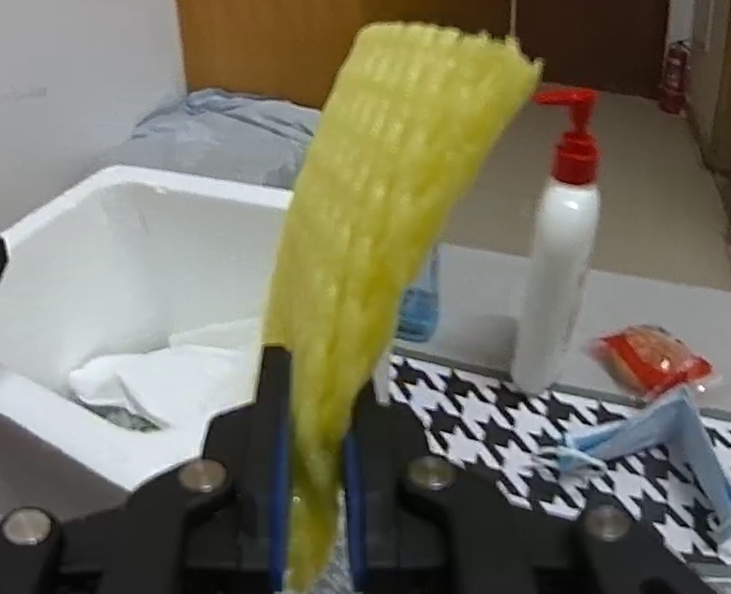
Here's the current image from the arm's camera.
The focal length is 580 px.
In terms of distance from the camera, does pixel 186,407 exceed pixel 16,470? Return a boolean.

True

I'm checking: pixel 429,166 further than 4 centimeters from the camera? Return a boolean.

True

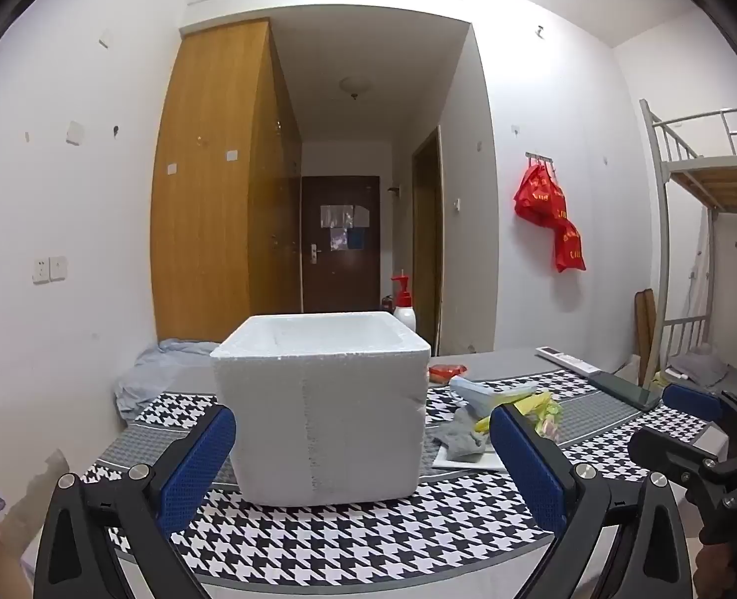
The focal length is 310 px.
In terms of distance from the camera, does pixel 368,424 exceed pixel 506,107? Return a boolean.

False

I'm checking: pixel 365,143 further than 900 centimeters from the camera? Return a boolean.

False

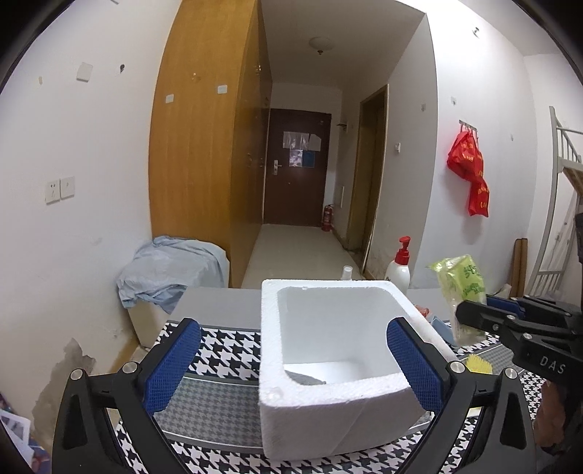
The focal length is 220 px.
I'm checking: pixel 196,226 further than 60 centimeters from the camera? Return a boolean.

True

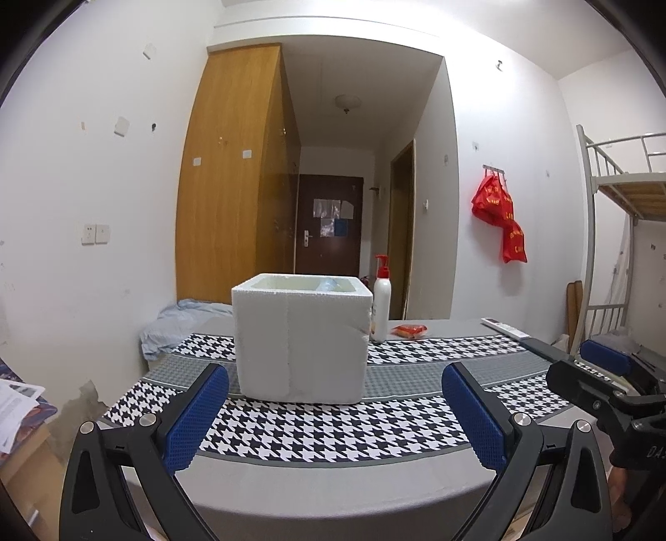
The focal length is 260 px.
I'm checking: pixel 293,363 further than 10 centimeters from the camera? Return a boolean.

True

